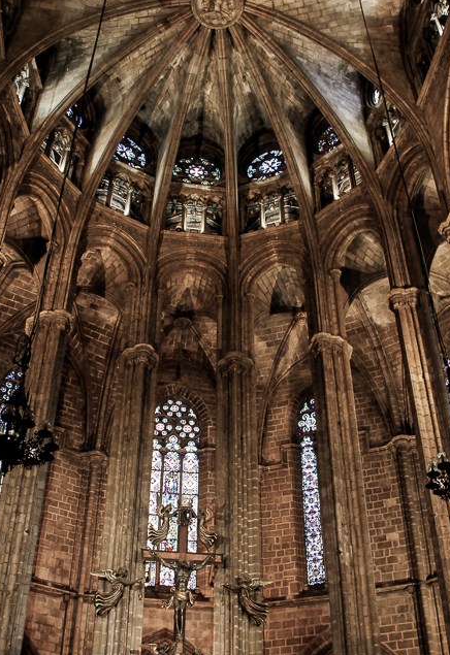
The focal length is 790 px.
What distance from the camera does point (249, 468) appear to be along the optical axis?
17.3m

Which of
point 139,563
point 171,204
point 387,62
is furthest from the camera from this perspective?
point 171,204

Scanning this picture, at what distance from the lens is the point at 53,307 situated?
17779 millimetres

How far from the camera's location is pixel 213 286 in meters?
21.4

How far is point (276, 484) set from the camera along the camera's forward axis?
74.8 feet

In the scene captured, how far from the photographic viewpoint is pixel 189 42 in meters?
20.9

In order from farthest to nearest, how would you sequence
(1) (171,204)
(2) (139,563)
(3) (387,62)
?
1. (1) (171,204)
2. (3) (387,62)
3. (2) (139,563)

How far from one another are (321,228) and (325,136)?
10.9ft

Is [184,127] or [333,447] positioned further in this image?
[184,127]

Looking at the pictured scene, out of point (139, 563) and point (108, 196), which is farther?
point (108, 196)

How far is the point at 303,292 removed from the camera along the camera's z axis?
2067 centimetres

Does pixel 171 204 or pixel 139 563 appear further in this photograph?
pixel 171 204

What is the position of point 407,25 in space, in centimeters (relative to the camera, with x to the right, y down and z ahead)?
(425, -705, 1868)

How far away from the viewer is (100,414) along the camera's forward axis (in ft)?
76.4

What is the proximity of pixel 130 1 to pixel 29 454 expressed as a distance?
1214cm

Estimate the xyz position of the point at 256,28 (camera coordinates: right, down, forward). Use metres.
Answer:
(0.80, -7.57, 20.27)

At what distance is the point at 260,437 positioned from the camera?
933 inches

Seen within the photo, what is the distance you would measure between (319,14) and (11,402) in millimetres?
13179

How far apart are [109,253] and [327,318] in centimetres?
606

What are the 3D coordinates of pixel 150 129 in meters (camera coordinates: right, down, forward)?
(-2.20, -5.80, 23.35)

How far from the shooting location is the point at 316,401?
58.2 ft

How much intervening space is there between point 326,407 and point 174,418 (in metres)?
7.57

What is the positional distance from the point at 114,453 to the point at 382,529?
8279mm
